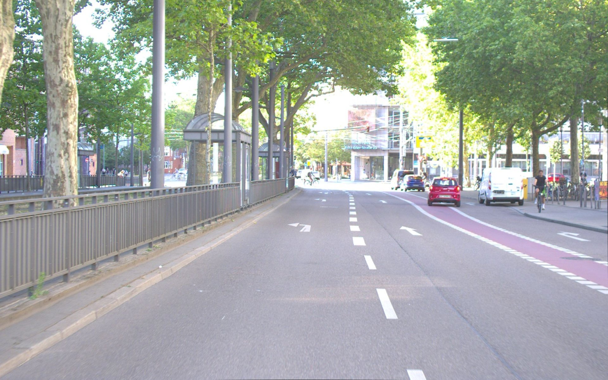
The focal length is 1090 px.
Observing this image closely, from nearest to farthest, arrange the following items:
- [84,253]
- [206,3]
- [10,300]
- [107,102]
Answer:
1. [10,300]
2. [84,253]
3. [206,3]
4. [107,102]

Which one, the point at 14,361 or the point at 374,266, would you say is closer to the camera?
the point at 14,361

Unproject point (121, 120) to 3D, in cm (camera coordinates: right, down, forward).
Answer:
(-1230, -447, 7389)

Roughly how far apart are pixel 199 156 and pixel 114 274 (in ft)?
86.9

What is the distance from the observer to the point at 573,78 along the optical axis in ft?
192

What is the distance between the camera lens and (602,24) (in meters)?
62.5

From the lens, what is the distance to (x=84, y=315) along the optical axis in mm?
11036

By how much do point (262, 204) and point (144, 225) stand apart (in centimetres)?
2420

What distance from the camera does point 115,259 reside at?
14234 millimetres

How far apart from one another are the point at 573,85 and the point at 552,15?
4.02 metres

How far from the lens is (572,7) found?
194 ft

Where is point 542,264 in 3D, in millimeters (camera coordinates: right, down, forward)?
(4447, 1438, 20017)

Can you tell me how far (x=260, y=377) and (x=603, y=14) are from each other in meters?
57.8

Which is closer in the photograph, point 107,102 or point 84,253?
point 84,253

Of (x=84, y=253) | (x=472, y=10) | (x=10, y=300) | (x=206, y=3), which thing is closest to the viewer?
(x=10, y=300)

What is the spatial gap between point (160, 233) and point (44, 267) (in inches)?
272

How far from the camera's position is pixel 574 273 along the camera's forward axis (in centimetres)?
1832

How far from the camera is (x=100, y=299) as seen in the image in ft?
40.4

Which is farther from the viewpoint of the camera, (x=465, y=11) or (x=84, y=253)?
(x=465, y=11)

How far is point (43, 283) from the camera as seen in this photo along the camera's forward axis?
427 inches

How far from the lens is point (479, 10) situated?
62.3 metres

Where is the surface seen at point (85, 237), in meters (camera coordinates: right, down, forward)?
(-2.51, 0.59, 12.61)

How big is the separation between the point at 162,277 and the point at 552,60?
156 feet
